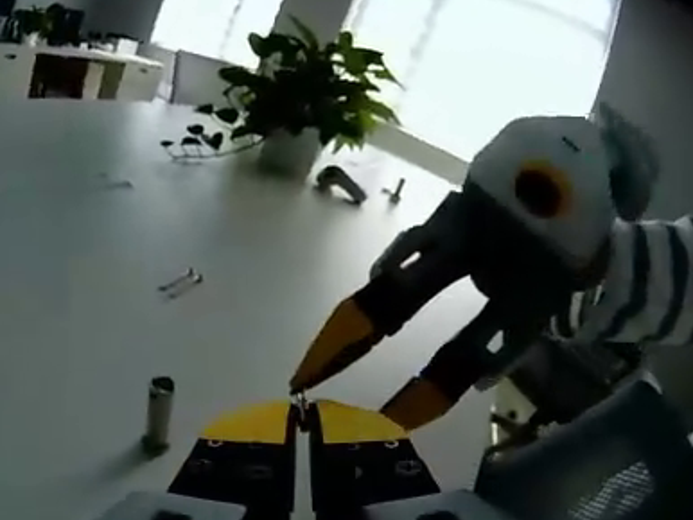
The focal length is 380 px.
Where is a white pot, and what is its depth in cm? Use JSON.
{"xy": [288, 155], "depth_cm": 85.4}
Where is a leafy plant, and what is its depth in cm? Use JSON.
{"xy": [307, 85], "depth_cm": 78.0}
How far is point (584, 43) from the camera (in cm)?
159.3
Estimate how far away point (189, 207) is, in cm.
54.5
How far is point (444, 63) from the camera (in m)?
2.132
